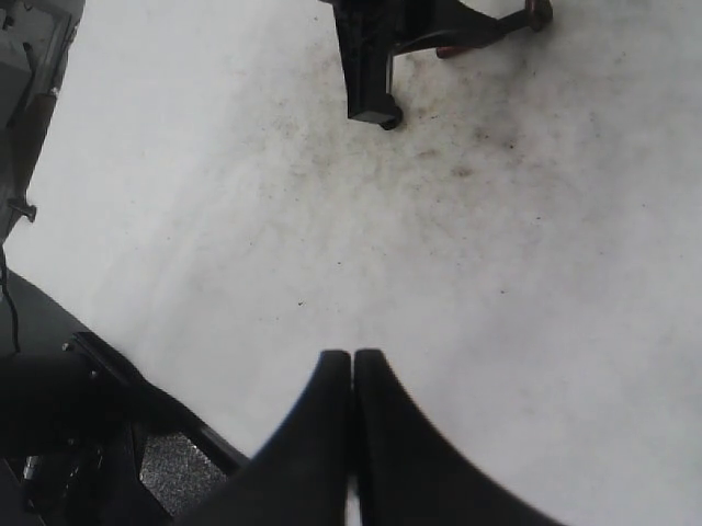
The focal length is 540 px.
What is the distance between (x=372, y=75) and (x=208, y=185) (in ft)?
0.870

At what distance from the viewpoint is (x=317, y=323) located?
389mm

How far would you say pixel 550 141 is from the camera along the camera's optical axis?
0.305m

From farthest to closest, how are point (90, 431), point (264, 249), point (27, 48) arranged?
point (27, 48) → point (90, 431) → point (264, 249)

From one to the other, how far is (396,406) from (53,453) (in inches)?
21.67

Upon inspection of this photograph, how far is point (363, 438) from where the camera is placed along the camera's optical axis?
9.0 centimetres

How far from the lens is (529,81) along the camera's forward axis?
1.046ft

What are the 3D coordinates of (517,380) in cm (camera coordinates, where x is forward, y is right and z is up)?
(29.3, 9.0, -7.8)

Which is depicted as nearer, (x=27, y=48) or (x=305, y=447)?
(x=305, y=447)

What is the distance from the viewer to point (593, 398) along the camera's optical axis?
26.8 cm

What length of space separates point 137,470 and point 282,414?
172mm

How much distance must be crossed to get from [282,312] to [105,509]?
0.264 metres

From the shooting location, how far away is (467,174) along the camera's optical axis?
13.14 inches

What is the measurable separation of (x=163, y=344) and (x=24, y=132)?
6.864ft

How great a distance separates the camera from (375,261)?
1.200 feet

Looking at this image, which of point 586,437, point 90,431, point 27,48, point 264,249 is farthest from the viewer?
point 27,48

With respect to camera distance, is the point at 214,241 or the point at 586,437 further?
the point at 214,241

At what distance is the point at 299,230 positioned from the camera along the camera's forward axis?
416 mm

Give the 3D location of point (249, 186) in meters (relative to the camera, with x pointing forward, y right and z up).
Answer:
(0.463, -0.088, 0.043)

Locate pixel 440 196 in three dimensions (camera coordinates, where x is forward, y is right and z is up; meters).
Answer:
(0.344, 0.057, 0.026)

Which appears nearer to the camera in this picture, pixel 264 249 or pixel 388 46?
pixel 388 46

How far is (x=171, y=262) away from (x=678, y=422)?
0.423m

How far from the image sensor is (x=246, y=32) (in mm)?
503
